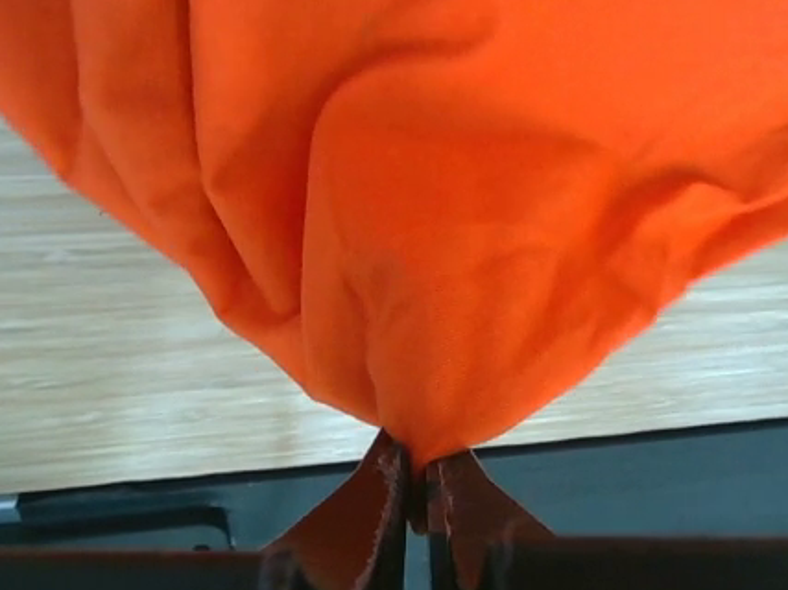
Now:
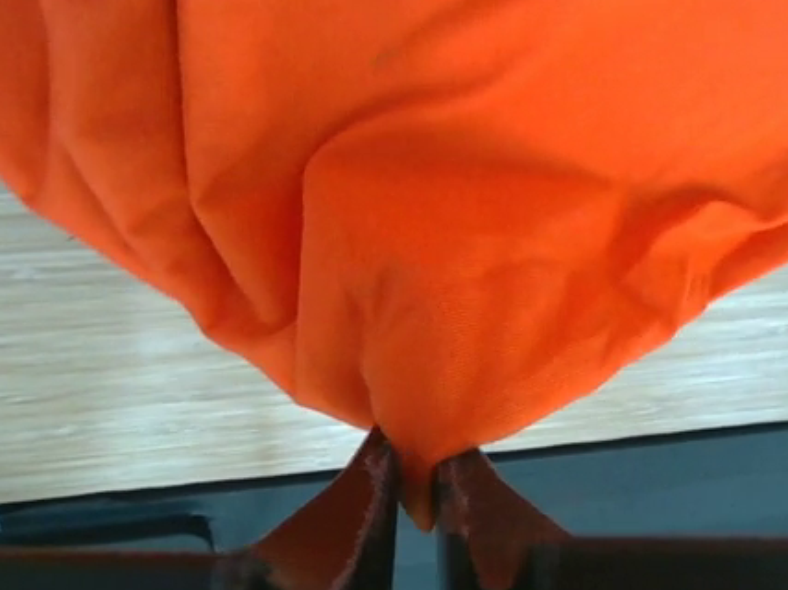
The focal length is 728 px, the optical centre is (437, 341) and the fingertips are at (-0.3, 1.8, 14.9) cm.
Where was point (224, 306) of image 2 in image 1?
[237, 291]
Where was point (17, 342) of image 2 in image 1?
[46, 325]
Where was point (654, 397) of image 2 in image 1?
[668, 390]
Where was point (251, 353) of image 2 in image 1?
[263, 341]
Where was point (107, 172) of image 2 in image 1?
[129, 150]
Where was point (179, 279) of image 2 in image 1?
[197, 261]
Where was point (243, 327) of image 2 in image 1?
[256, 314]
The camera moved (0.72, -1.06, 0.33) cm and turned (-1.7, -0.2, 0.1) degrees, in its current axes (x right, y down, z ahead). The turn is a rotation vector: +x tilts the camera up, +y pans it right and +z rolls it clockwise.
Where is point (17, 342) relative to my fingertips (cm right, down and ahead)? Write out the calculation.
Match in image 1: (46, 325)
Lens distortion: small
With the camera's turn undone = (46, 325) rotated by (1.7, 0.2, -0.1) degrees = (49, 304)
Disparity in y = 304 − 342 = -38 px
Pixels from centre = 304 − 341 = -37 px
Depth = (focal length × move down − pixels from centre × move ahead) ÷ disparity = (728 × (-1.06) − (-37) × 0.33) ÷ (-38) = (-771.68 − (-12.21)) ÷ (-38) = -759.47 ÷ (-38) = 20.0 cm
Right of the camera ≈ -11.7 cm
Down from the camera ≈ 0.0 cm
Offset = (right, down, depth) − fingertips = (-11.7, 0.0, 20.0) − (-0.3, 1.8, 14.9) = (-11.4, -1.8, 5.1) cm
Between the fingers? no
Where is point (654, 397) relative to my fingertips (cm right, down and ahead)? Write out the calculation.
Match in image 1: (668, 390)
Lens distortion: small
With the camera's turn undone = (668, 390) rotated by (1.7, 0.2, -0.1) degrees = (671, 368)
Disparity in y = 368 − 397 = -29 px
Pixels from centre = 368 − 341 = 27 px
Depth = (focal length × move down − pixels from centre × move ahead) ÷ disparity = (728 × (-1.06) − 27 × 0.33) ÷ (-29) = (-771.68 − 8.91) ÷ (-29) = -780.59 ÷ (-29) = 26.9 cm
Right of the camera = (x − centre x) × depth ÷ focal length = (654 − 437) × 26.9 ÷ 728 = 8.0 cm
Down from the camera = (y − centre y) × depth ÷ focal length = (397 − 341) × 26.9 ÷ 728 = 2.1 cm
Offset = (right, down, depth) − fingertips = (8.0, 2.1, 26.9) − (-0.3, 1.8, 14.9) = (8.3, 0.3, 12.0) cm
Between the fingers? no
